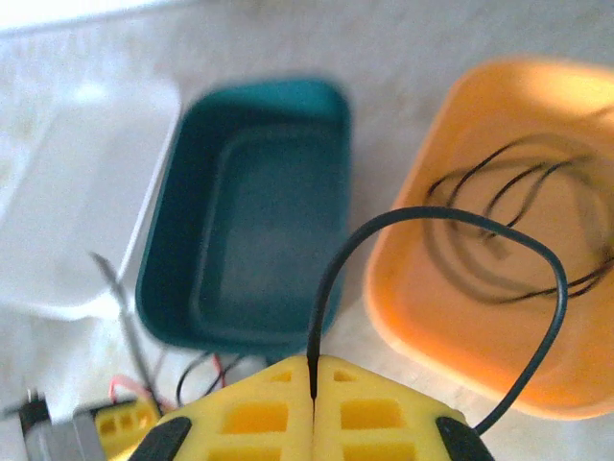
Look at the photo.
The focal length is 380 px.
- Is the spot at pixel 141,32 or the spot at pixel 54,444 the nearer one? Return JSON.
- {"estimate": "spot at pixel 54,444"}
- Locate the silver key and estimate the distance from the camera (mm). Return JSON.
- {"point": null, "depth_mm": null}
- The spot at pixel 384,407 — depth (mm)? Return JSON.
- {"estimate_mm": 70}
